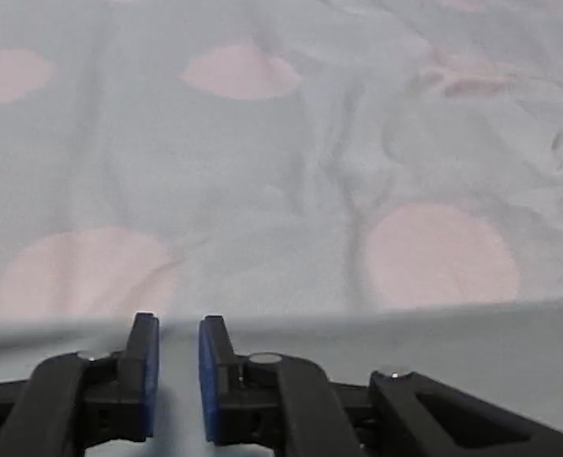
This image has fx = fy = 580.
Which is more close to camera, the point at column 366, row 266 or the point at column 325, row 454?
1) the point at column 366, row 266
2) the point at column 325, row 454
2
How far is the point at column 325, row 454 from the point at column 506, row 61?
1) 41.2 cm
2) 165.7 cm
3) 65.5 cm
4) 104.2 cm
1
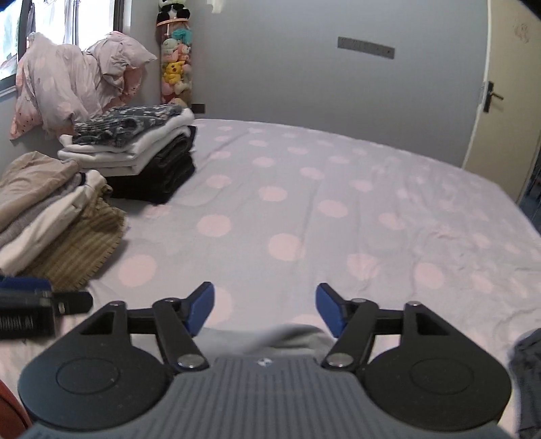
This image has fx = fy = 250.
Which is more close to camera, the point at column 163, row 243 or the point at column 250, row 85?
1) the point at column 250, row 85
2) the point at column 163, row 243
2
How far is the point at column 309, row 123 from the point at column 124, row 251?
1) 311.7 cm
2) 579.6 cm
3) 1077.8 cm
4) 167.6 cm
4
